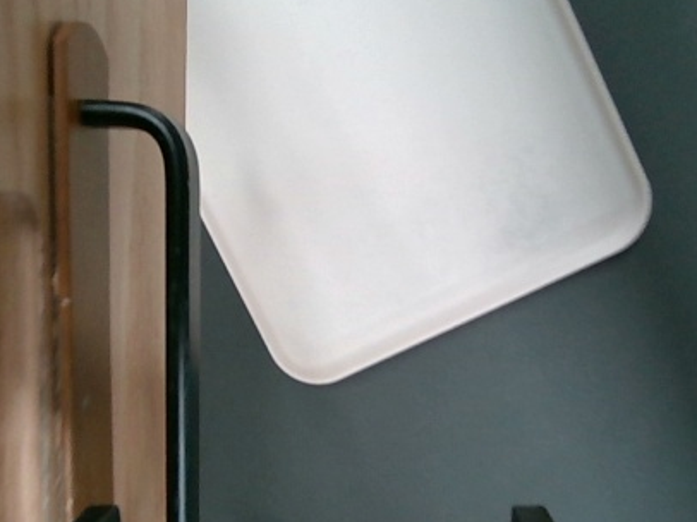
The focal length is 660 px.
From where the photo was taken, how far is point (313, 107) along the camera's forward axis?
436 millimetres

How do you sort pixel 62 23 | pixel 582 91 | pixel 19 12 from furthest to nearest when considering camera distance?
pixel 582 91 → pixel 62 23 → pixel 19 12

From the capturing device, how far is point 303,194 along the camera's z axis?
0.443 m

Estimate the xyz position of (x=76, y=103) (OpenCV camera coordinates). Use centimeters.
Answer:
(-6.7, -3.9, 16.5)

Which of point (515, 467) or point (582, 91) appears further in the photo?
point (515, 467)

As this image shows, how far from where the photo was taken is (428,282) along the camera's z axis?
0.442 m

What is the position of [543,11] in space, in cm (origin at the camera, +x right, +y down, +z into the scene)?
(12.1, -15.5, 41.6)

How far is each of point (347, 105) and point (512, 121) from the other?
4.17 inches

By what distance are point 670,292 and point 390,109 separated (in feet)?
0.716

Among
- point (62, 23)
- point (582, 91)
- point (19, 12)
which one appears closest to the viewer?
point (19, 12)

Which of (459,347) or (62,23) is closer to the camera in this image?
(62,23)

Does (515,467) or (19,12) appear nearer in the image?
(19,12)

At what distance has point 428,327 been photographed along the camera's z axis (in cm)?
44.5

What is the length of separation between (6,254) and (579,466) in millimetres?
410

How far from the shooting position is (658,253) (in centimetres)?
42.7

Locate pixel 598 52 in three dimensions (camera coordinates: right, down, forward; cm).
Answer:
(15.6, -13.0, 41.6)

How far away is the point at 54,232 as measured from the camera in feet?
0.518

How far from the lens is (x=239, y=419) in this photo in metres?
0.466

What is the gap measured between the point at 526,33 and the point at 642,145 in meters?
0.102

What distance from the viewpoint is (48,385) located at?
0.500ft

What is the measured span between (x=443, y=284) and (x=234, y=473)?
7.98 inches

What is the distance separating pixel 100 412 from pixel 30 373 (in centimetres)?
3.0

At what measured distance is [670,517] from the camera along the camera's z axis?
44.5 centimetres
